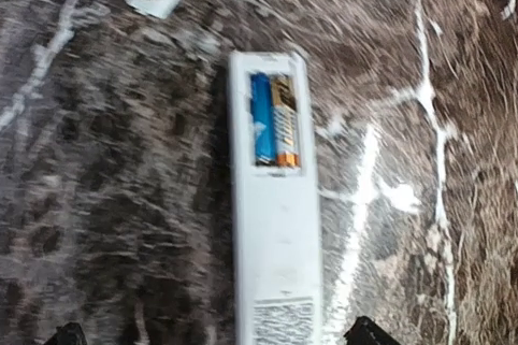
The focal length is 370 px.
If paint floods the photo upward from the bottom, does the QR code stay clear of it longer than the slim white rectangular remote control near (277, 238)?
no
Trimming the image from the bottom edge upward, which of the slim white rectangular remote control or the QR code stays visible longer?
the slim white rectangular remote control
